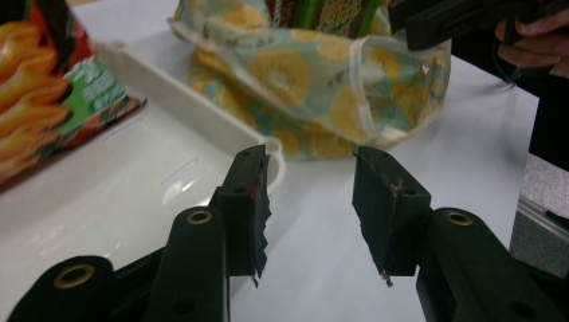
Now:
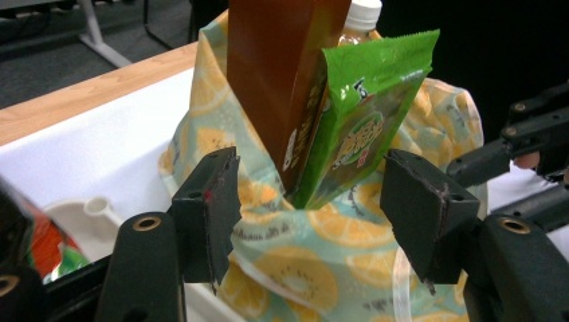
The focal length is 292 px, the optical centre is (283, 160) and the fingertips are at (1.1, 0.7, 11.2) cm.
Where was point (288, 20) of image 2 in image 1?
out of view
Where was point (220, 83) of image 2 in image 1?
out of view
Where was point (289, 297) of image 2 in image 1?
[272, 100]
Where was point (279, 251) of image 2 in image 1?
[265, 53]
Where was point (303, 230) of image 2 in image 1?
[285, 41]
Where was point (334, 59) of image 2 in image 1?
out of view
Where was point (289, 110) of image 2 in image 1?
out of view
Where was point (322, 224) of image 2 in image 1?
[300, 36]
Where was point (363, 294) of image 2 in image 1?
[327, 72]
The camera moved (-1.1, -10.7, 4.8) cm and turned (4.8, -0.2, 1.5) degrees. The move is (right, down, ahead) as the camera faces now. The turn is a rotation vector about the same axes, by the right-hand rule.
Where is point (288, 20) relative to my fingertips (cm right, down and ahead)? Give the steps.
Same point in image 1: out of view, so can't triangulate
Estimated depth ≈ 14.9 cm
Right of the camera = (x − centre x) × depth ÷ focal length = (288 − 283) × 14.9 ÷ 292 = 0.3 cm
Down from the camera = (y − centre y) × depth ÷ focal length = (20 − 160) × 14.9 ÷ 292 = -7.1 cm
From the fingertips = (right, down, depth) − fingertips = (0.3, -7.1, 14.9) − (1.1, 0.7, 11.2) = (-0.8, -7.8, 3.7) cm
Would closing now pinch that exact spot? no
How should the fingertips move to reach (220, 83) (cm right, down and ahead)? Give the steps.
Same point in image 1: out of view, so can't triangulate
Estimated depth ≈ 17.0 cm
Right of the camera = (x − centre x) × depth ÷ focal length = (220 − 283) × 17.0 ÷ 292 = -3.7 cm
Down from the camera = (y − centre y) × depth ÷ focal length = (83 − 160) × 17.0 ÷ 292 = -4.5 cm
From the fingertips = (right, down, depth) − fingertips = (-3.7, -4.5, 17.0) − (1.1, 0.7, 11.2) = (-4.8, -5.2, 5.8) cm
Would closing now pinch that exact spot? no
